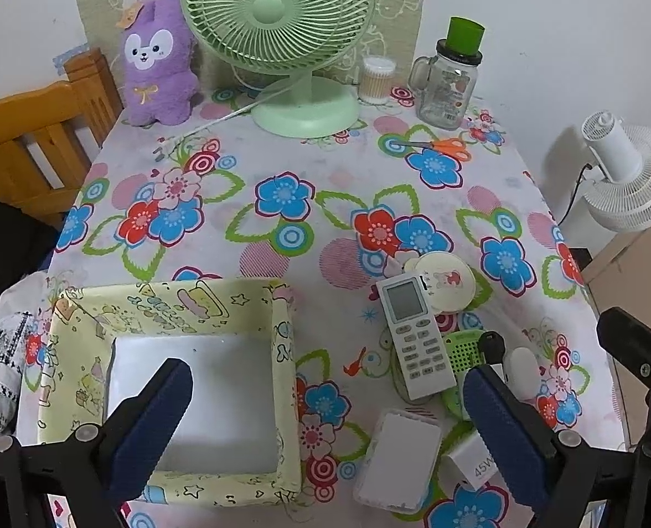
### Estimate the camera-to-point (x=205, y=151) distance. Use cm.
45.2 cm

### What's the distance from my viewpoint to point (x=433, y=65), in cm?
43.4 cm

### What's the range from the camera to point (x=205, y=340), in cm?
30.0 cm

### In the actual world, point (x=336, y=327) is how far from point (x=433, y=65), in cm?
40.9 cm

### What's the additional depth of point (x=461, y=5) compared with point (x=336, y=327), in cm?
10.6 cm

